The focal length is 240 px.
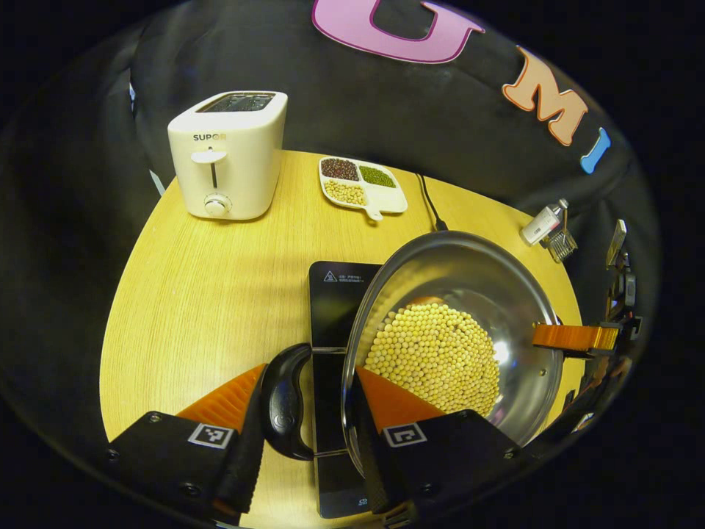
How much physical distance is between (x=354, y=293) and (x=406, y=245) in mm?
80

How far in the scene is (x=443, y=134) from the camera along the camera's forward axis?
404mm

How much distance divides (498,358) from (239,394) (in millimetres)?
283

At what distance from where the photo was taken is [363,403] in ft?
0.31

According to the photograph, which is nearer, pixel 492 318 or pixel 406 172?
pixel 492 318

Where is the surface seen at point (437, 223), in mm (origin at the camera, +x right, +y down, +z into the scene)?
(157, -83, 404)

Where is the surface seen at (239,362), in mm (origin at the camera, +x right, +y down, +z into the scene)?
(-103, 107, 186)

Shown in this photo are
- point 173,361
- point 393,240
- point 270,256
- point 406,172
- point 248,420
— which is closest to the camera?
point 248,420

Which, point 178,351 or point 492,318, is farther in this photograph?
point 492,318

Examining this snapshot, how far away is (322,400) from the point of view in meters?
0.16

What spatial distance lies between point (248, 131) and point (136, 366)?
292 mm

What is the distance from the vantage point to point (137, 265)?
0.19m

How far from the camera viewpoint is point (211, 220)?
0.27 metres

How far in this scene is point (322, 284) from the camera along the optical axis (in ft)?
0.72

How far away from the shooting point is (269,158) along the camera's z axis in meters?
0.22

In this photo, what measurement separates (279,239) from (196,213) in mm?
119

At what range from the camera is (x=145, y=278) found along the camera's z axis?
0.19m

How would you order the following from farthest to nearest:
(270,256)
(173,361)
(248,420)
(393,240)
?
(393,240), (270,256), (173,361), (248,420)

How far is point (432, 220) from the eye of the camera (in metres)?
0.42

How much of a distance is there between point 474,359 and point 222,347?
0.889ft

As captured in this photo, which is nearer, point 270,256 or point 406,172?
point 270,256

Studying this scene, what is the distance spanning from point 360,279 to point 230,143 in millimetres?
203

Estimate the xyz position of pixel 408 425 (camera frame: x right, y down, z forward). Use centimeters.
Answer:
(2.5, 6.7, 6.7)
